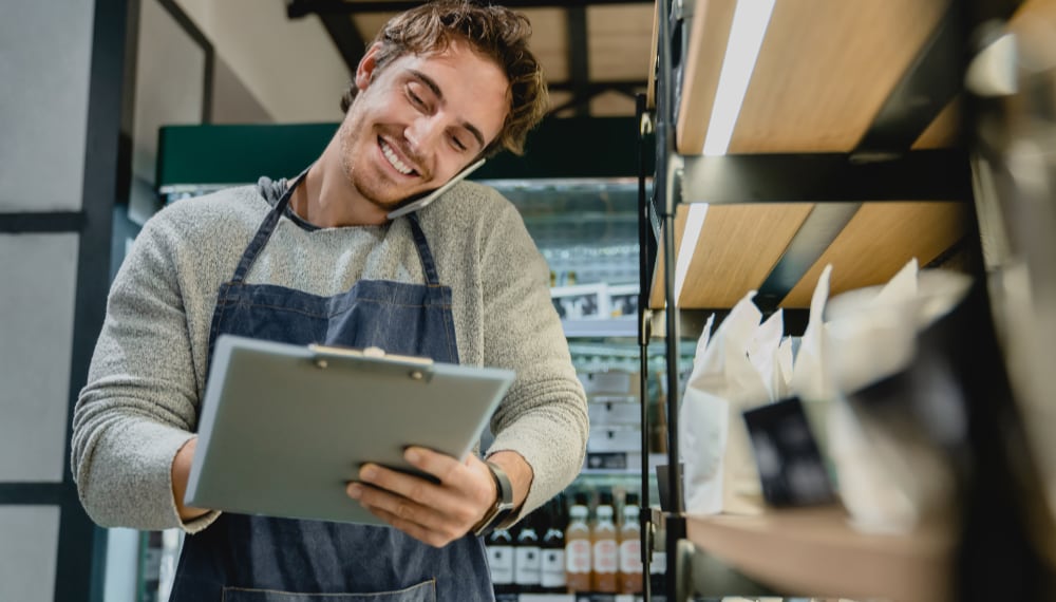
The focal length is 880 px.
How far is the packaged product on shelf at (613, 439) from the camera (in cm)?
306.2
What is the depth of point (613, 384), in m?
3.135
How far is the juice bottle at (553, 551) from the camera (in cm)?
304.1
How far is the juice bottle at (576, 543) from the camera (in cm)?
307.0
